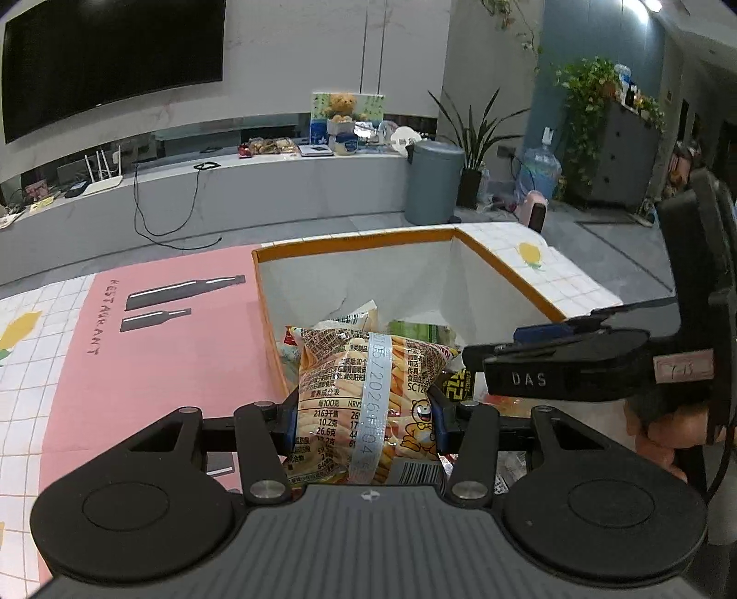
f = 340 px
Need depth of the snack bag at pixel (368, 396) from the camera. The snack bag at pixel (368, 396) sits about 4.6 inches away.
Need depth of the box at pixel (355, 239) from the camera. The box at pixel (355, 239) sits about 12.4 inches away.
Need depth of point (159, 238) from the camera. Point (159, 238) sits about 52.8 inches away.
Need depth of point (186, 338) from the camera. Point (186, 338) sits about 13.8 inches away.
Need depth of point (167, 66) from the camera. Point (167, 66) sits about 39.9 inches away.
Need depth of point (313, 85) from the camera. Point (313, 85) sits about 56.2 inches away.
